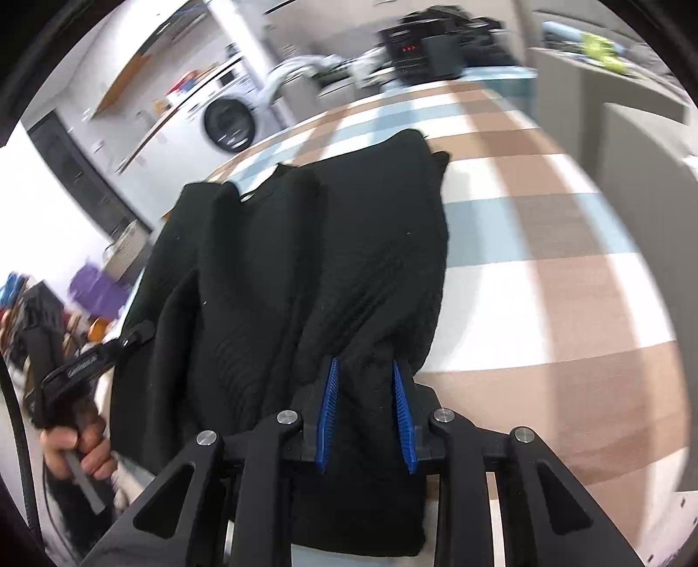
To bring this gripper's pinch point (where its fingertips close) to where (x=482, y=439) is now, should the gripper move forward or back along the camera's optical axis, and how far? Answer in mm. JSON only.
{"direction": "back", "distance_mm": 64}

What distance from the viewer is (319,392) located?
3.52 inches

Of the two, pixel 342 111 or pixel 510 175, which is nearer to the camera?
pixel 510 175

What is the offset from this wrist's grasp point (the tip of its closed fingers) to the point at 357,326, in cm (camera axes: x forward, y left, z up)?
(0.6, 0.3, 2.4)

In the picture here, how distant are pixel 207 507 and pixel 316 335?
104 millimetres

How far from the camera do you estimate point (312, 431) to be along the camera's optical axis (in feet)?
0.233

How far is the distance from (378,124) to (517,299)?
13.50 inches

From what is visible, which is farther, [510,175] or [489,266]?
[510,175]

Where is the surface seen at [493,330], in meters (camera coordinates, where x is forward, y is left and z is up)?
(0.129, -0.071, -0.016)

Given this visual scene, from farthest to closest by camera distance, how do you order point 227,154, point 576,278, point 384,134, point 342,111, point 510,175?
point 227,154 → point 342,111 → point 384,134 → point 510,175 → point 576,278

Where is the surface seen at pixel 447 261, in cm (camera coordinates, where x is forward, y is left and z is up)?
(16.6, -5.7, 2.5)

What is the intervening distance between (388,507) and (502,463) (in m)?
0.065

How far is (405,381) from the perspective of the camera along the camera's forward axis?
0.312 ft

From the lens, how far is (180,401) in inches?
6.31

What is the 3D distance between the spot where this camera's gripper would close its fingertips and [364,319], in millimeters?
28

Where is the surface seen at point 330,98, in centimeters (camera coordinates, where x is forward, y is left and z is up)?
(128.8, 17.7, 123.7)

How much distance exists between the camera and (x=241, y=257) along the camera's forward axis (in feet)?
0.656

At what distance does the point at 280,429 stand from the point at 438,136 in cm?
32.0

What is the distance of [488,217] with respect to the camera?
170 mm

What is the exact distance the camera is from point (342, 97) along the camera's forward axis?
1269 mm

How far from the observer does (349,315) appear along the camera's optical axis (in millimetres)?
138

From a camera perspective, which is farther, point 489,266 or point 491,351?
point 489,266

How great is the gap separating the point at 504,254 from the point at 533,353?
6.7 centimetres

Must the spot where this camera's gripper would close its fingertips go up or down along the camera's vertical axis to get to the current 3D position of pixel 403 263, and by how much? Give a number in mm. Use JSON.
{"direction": "up", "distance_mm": 58}

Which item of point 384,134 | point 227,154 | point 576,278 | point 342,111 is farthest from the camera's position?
point 227,154

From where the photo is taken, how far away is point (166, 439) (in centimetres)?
13.5

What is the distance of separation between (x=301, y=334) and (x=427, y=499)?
0.361ft
